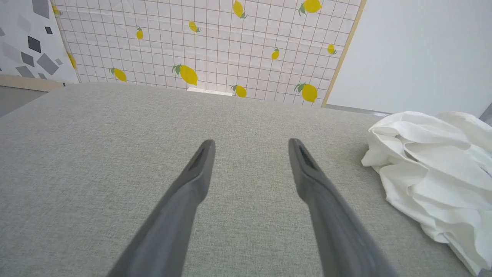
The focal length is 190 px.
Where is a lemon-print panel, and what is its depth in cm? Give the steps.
Location: (215, 46)
Endpoints: (69, 53), (342, 53)
Apparent size = 342 - 69 = 273 px
True size ≈ 125.1 cm
Depth = focal length * true size / apparent size = 190 * 125.1 / 273 = 87.1 cm
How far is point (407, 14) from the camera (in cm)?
84.4
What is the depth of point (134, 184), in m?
0.20
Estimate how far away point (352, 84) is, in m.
1.05
